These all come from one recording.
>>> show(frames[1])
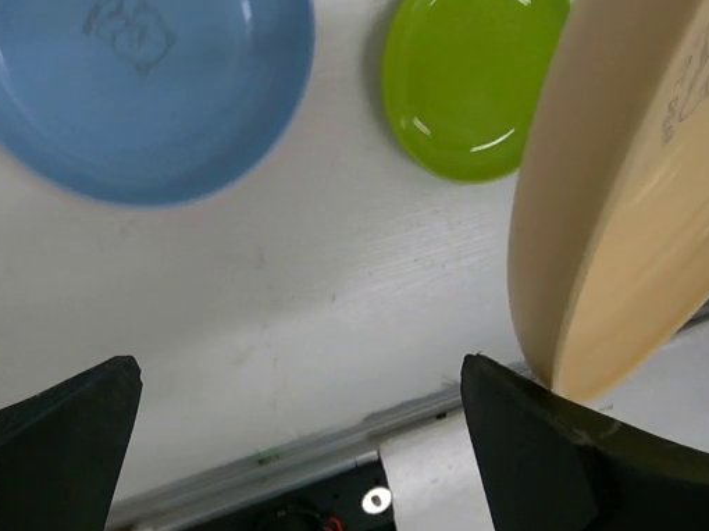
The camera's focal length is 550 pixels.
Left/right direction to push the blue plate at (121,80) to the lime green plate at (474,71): right.
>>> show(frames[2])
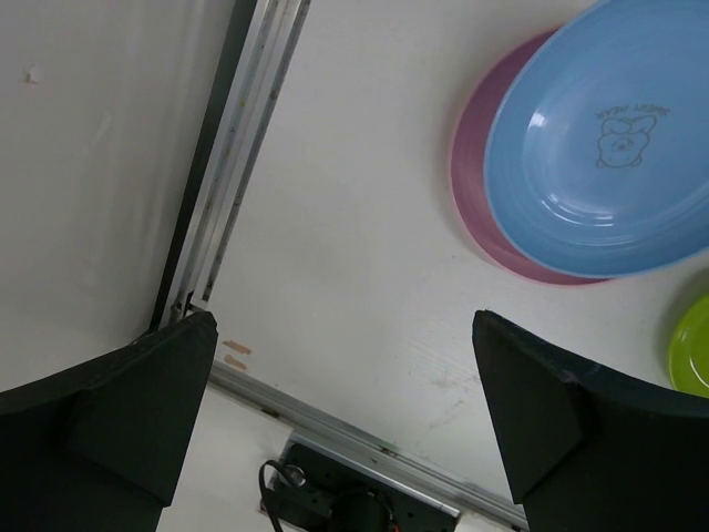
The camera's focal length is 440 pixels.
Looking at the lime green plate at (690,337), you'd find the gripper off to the left in this shot.
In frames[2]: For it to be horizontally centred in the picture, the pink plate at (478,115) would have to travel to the left.
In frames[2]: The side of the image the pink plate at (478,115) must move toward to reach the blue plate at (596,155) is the right.
